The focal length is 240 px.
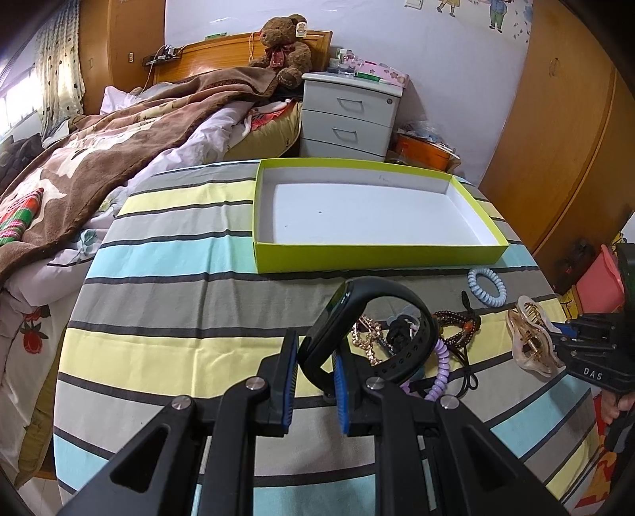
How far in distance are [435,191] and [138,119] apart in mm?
1203

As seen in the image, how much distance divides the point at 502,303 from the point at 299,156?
3.497 ft

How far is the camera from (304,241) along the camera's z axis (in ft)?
0.744

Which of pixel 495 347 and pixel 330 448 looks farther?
pixel 495 347

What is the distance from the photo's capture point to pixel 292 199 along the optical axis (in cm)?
26.9

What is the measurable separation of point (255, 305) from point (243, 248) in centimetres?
6.2

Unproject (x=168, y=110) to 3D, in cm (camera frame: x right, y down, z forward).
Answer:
(-62.0, -69.5, 72.9)

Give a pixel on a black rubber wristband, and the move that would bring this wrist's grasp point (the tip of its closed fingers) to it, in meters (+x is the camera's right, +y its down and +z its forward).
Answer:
(373, 318), offset (0.047, 0.001, 0.055)

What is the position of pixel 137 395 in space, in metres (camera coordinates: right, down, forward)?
(-0.125, 0.087, 0.123)

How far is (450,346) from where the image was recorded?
157 mm

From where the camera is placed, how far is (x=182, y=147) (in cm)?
46.9

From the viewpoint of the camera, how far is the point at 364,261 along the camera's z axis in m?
0.203

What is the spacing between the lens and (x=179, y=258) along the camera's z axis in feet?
0.665

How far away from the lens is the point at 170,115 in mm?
657

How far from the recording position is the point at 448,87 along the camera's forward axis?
2.909ft

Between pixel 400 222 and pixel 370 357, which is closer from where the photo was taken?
pixel 370 357

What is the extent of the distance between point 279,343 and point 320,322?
71 millimetres

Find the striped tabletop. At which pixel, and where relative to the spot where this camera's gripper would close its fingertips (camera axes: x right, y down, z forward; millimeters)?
(167, 310), offset (-117, -5, 38)

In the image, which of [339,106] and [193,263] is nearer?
[193,263]
